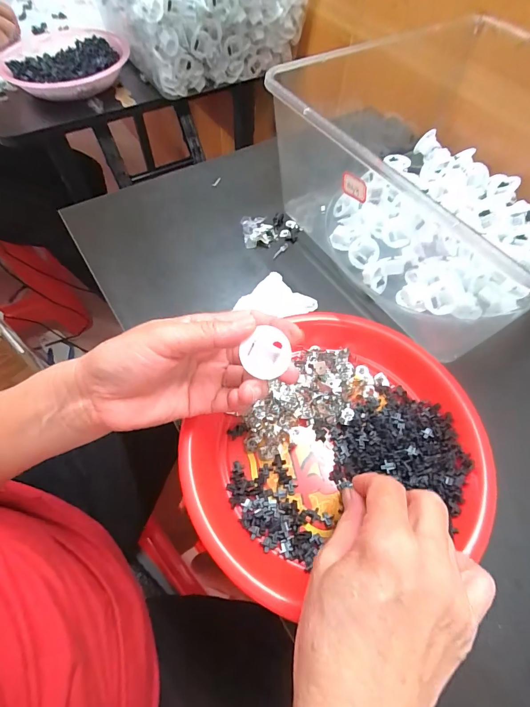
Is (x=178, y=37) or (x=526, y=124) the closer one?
(x=526, y=124)

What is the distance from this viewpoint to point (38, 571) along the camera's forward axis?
0.844 feet

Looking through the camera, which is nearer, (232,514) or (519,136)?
(232,514)

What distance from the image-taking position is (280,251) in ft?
1.34

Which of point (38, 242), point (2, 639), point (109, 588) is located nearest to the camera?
point (2, 639)

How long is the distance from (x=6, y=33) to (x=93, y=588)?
822mm

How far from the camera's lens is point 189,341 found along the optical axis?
0.22 meters

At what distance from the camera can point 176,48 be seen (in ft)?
1.67

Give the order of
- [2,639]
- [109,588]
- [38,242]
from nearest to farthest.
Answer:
[2,639] < [109,588] < [38,242]

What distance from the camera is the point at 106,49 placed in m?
0.56

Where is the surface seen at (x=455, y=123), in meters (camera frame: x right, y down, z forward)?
(0.257, -0.311, 0.482)

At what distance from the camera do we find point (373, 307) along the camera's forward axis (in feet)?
1.21

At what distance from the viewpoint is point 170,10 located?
474 mm

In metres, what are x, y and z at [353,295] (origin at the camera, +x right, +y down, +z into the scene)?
(0.094, -0.062, 0.380)

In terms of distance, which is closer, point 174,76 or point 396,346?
point 396,346

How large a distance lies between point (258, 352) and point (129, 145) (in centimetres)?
176.8

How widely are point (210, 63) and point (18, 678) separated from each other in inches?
28.85

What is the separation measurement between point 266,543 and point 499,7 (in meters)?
0.60

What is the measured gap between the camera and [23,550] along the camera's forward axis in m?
0.26

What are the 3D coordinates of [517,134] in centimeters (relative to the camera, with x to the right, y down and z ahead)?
(31.3, -27.2, 44.3)

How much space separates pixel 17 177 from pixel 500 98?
917 millimetres

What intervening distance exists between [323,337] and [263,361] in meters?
0.12

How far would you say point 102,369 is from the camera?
0.22 meters
